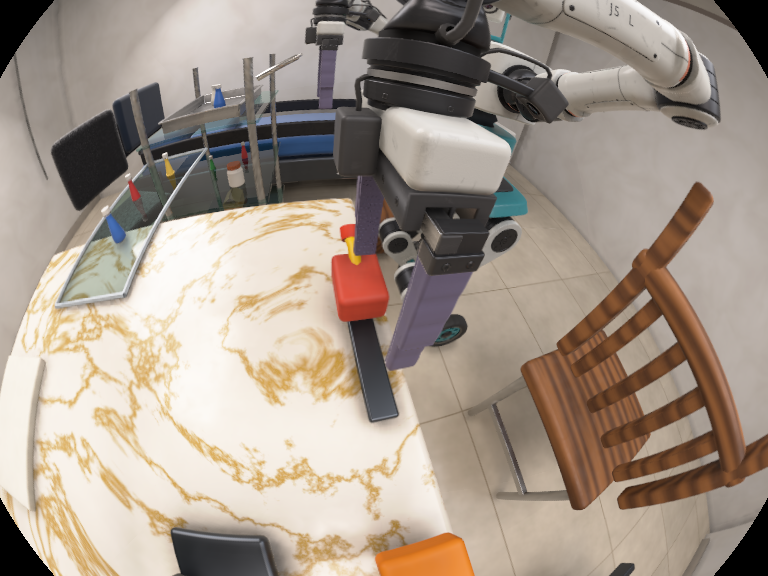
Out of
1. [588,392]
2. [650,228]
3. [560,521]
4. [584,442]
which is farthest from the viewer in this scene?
[650,228]

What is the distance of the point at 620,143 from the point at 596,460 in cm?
263.0

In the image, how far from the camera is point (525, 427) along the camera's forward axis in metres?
0.981

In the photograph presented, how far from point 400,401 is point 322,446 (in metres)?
0.107

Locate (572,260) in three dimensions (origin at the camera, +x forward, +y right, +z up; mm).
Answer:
(1865, 1625, 237)

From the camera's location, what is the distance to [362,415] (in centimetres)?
28.1

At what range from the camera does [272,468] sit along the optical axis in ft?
0.734

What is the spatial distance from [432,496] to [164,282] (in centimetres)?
51.3

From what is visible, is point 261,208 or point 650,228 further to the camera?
point 650,228

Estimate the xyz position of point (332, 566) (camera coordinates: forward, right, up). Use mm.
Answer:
(160, -54, -290)

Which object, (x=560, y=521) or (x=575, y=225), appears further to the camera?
(x=575, y=225)

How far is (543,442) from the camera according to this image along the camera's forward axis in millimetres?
932

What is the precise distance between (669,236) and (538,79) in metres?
0.353

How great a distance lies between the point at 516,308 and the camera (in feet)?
4.689

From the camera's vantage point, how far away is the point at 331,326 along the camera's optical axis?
351mm

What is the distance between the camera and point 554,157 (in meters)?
2.317

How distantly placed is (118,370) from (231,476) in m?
0.246

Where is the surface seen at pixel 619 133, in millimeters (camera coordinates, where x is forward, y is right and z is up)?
(1439, 2186, 1434)

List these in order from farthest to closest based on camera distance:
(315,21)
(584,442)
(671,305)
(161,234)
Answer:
(584,442), (161,234), (315,21), (671,305)

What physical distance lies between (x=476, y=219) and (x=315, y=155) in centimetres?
175.2

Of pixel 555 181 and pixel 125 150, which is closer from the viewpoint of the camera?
pixel 125 150

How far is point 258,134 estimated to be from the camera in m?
1.286

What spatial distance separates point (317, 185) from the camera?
197.2cm
